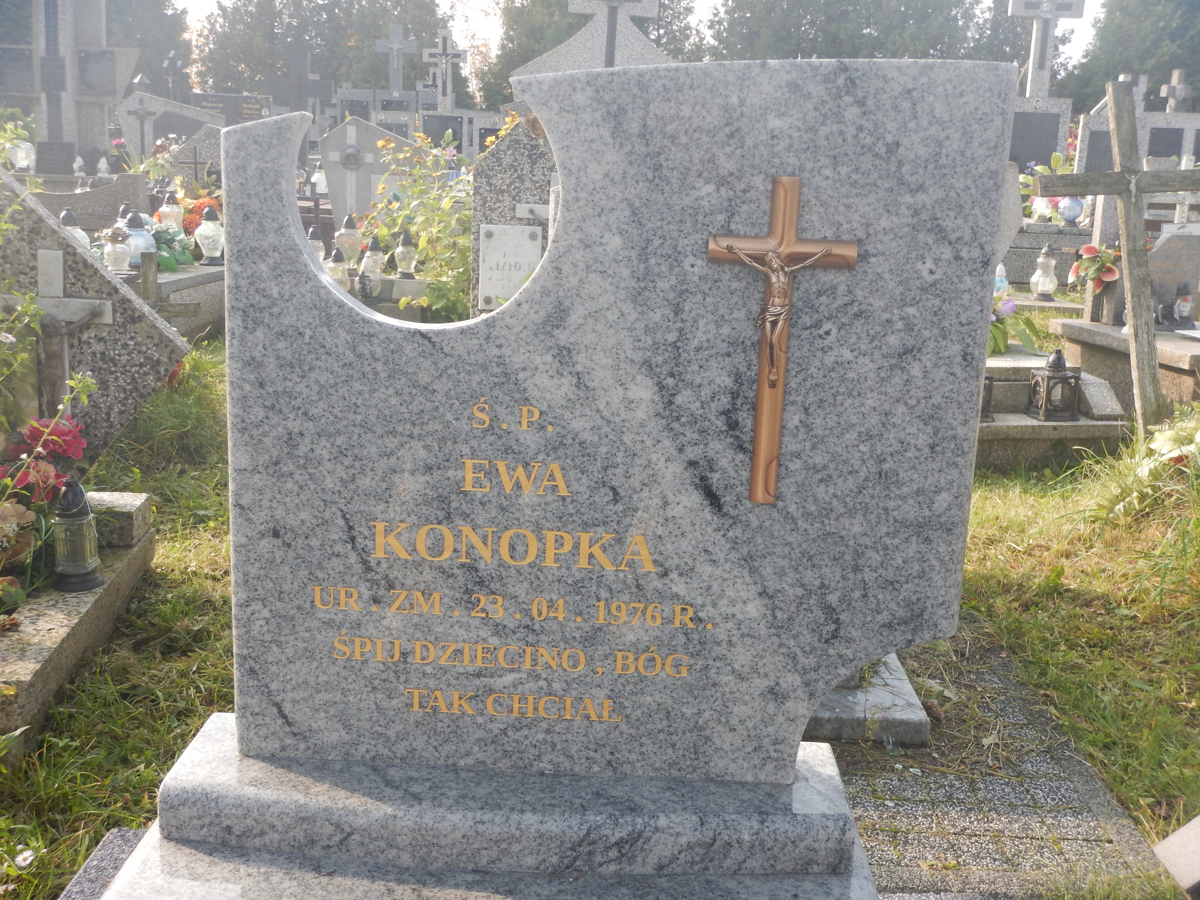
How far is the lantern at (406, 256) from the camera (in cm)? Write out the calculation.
Edge pixels: (402, 231), (412, 278)
Actual span: about 26.5 cm
Span in pixels = sqrt((412 - 402)^2 + (278 - 231)^2) = 48 px
Focal length: about 1280 px
Distance from the camera = focal length * actual span / span in pixels = 1280 * 26.5 / 48 = 706.7 cm
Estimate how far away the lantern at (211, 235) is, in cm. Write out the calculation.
Edge pixels: (209, 205), (209, 265)
Actual span: about 29.1 cm
Span in pixels = 265 - 205 = 60 px
Distance from the camera = focal length * actual span / span in pixels = 1280 * 29.1 / 60 = 620.8 cm
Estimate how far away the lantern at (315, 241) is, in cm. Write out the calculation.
Edge pixels: (312, 226), (320, 261)
Actual span: about 18.7 cm
Span in pixels = sqrt((320 - 312)^2 + (261 - 226)^2) = 36 px
Distance from the camera = focal length * actual span / span in pixels = 1280 * 18.7 / 36 = 664.9 cm
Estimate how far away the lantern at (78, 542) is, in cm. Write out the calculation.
Edge pixels: (75, 479), (77, 592)
Actual span: about 23.3 cm
Span in pixels = sqrt((77 - 75)^2 + (592 - 479)^2) = 113 px
Distance from the camera = focal length * actual span / span in pixels = 1280 * 23.3 / 113 = 263.9 cm
